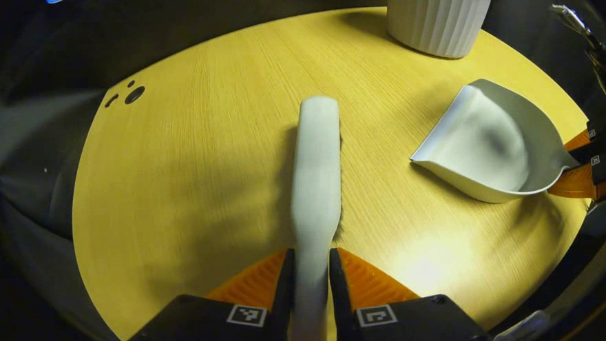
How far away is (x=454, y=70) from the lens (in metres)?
0.255

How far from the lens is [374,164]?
0.655 ft

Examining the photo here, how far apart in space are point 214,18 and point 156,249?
0.466 m

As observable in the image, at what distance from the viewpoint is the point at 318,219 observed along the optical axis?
0.400 ft

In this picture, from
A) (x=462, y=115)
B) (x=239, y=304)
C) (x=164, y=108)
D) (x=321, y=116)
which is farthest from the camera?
(x=164, y=108)

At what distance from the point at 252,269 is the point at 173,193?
5.79 inches

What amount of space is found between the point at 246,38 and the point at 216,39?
0.083 m

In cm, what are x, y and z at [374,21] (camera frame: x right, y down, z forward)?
(15.0, -35.3, 34.6)

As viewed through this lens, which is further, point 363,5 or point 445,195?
point 363,5

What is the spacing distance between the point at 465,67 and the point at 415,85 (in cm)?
14.2

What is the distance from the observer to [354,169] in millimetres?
201

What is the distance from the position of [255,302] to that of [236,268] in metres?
0.095

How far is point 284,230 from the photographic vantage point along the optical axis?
182 mm

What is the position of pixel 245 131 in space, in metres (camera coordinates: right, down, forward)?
(-0.065, -0.049, 0.236)

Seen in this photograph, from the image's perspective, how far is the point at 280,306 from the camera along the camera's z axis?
83 millimetres

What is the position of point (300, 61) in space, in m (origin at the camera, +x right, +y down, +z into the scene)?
(-0.004, -0.182, 0.289)

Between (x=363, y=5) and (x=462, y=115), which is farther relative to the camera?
(x=363, y=5)

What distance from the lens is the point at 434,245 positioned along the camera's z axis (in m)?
0.155

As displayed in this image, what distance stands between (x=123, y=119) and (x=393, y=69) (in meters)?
0.455

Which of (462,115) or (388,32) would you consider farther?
(388,32)

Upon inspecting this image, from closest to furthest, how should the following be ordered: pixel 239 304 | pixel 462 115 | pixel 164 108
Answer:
pixel 239 304 < pixel 462 115 < pixel 164 108

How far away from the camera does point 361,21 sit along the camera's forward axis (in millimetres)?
348

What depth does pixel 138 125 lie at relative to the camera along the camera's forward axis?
0.271 m
